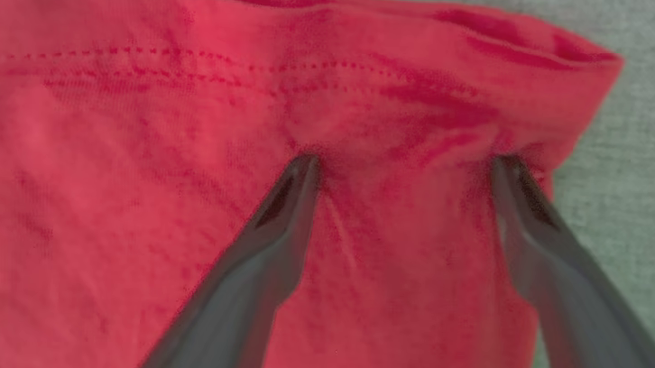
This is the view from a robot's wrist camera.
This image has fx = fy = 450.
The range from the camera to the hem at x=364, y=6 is 0.091 meters.
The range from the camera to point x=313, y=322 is 0.113 meters.
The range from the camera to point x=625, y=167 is 0.091 meters.
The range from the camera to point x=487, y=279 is 0.103 meters.
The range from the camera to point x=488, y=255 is 0.102 meters.
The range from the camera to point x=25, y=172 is 0.118 meters.
